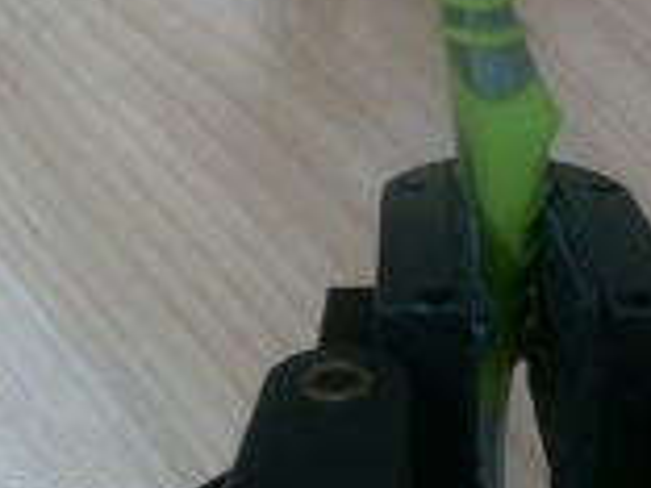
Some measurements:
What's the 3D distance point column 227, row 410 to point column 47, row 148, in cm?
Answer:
7.2 cm
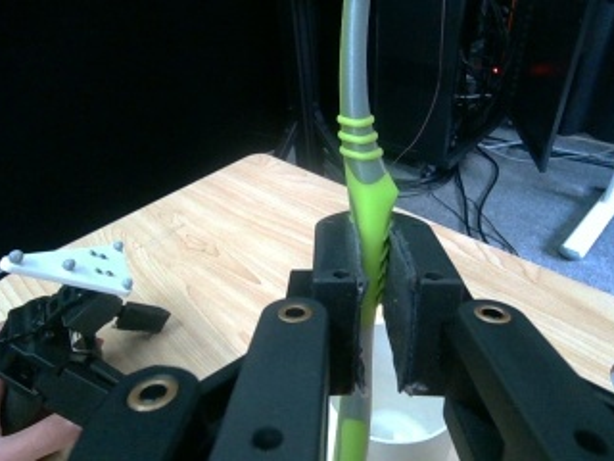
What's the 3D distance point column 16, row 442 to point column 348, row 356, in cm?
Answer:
28.8 cm
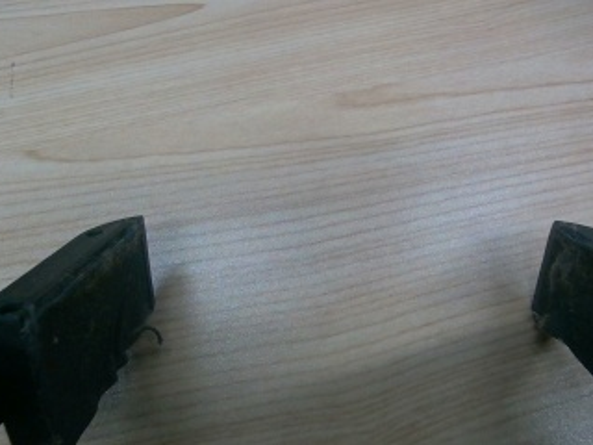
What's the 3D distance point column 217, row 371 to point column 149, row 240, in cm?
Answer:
3.9 cm
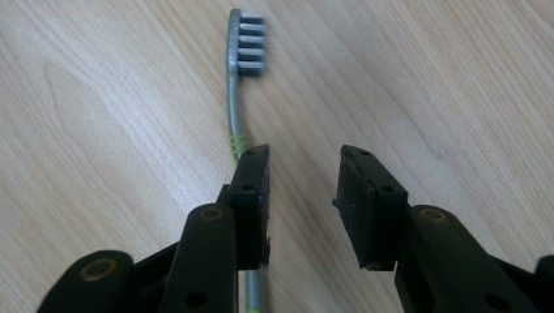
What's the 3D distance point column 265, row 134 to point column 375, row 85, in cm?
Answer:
5.9 cm
